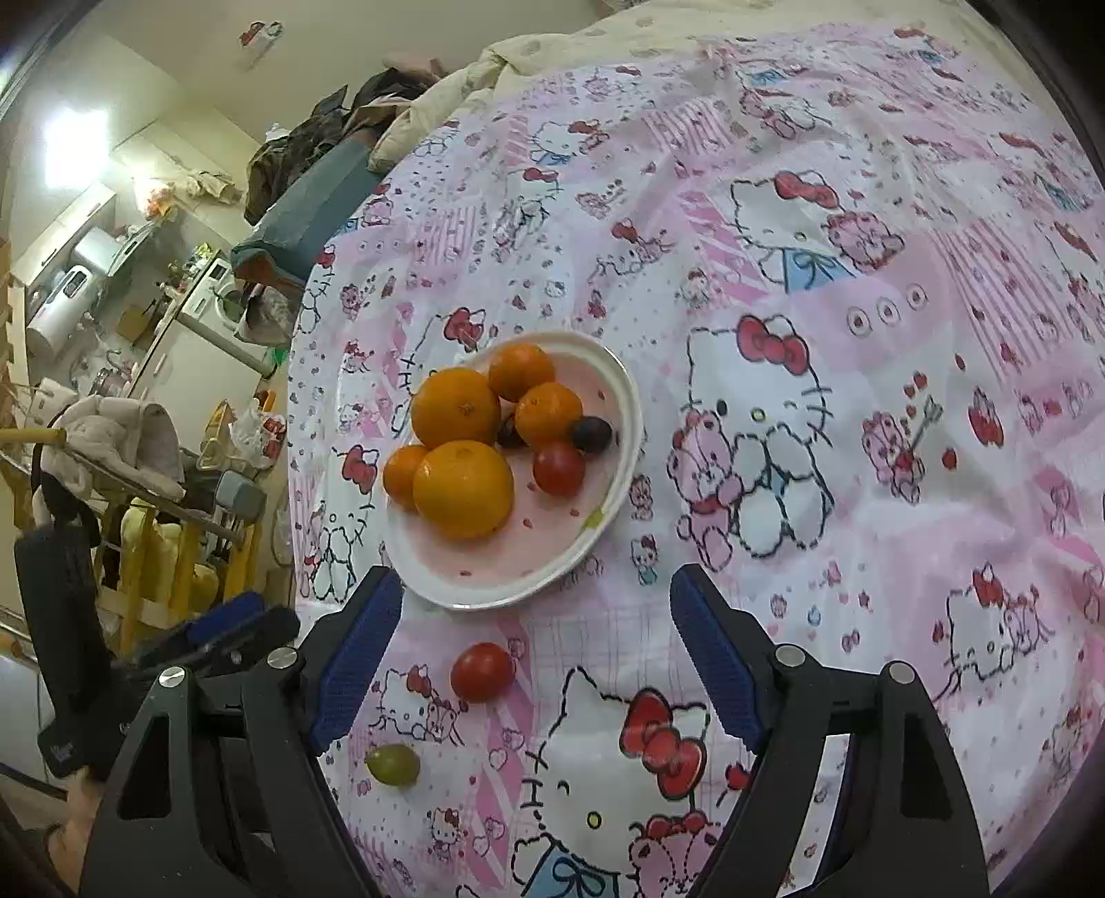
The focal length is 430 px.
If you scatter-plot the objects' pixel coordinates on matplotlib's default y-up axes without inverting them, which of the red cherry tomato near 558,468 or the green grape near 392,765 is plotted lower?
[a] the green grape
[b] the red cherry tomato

b

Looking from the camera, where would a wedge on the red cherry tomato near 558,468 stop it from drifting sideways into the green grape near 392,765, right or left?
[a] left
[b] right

a

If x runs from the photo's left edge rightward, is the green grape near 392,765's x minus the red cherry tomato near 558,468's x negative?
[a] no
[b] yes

b

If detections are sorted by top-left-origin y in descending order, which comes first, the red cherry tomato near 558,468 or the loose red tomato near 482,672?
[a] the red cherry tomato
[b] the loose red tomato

b

